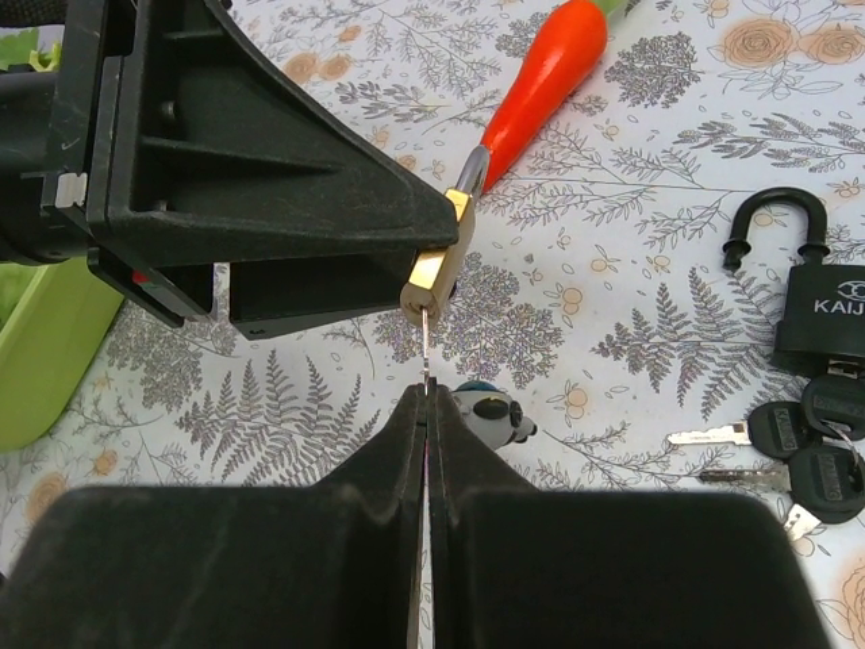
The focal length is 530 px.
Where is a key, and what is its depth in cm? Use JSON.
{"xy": [833, 398], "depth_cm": 22.7}
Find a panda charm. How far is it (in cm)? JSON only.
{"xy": [491, 413], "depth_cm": 18.0}
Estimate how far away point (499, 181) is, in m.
0.353
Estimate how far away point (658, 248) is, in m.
0.298
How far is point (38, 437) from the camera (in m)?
0.412
